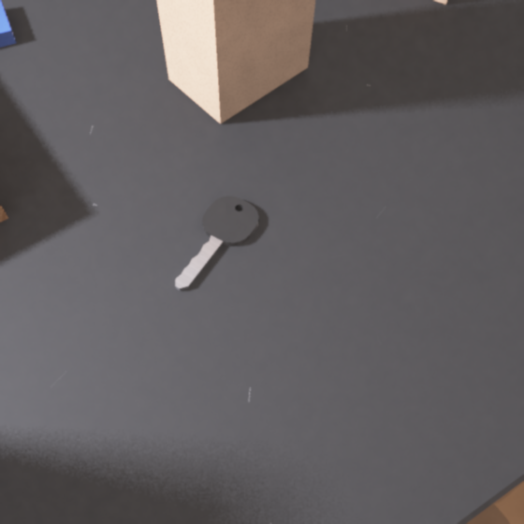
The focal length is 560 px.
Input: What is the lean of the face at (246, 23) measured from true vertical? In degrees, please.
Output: 0°.
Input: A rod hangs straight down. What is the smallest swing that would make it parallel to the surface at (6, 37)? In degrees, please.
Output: 0°.
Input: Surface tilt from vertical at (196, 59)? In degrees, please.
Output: 0°.
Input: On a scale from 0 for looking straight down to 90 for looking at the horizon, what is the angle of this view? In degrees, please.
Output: 30°.
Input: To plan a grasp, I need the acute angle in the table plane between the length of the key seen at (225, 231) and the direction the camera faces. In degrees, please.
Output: 29°.
